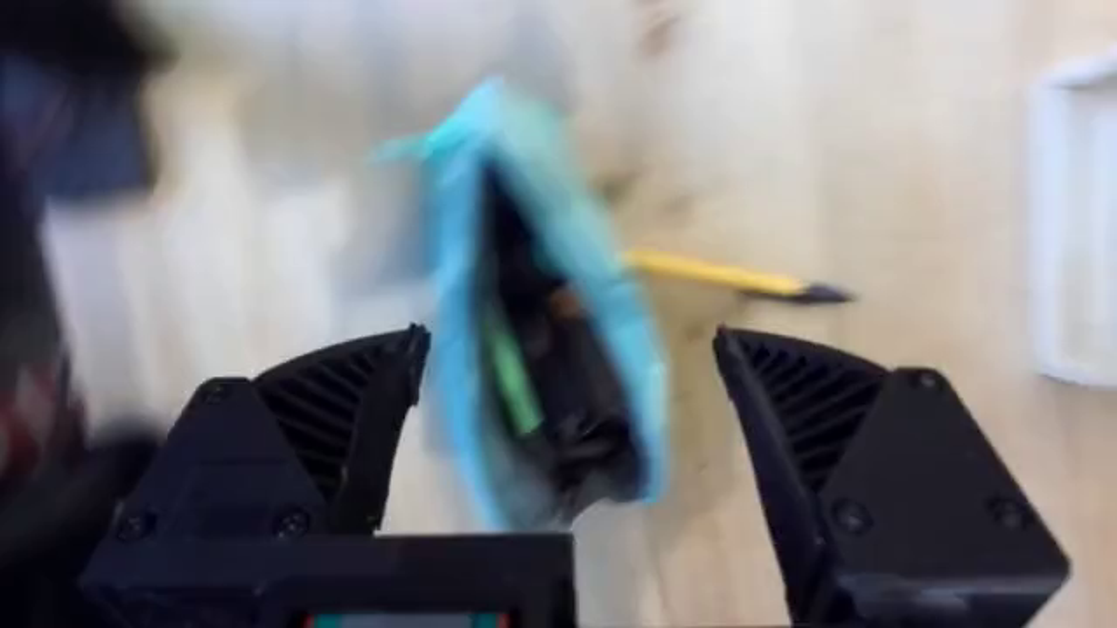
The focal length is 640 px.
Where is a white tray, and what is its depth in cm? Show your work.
Position in the image: (1082, 217)
Opposite edges: (1071, 63), (1071, 382)
Apparent span = 382 - 63 = 319 px
Real span ≈ 18.7 cm
Distance from the camera = focal length * real span / apparent span = 640 * 18.7 / 319 = 37.5 cm
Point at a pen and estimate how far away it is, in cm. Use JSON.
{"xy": [733, 276], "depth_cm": 37.9}
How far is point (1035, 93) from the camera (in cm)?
37.4
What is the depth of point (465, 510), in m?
0.39
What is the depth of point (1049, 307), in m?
0.39
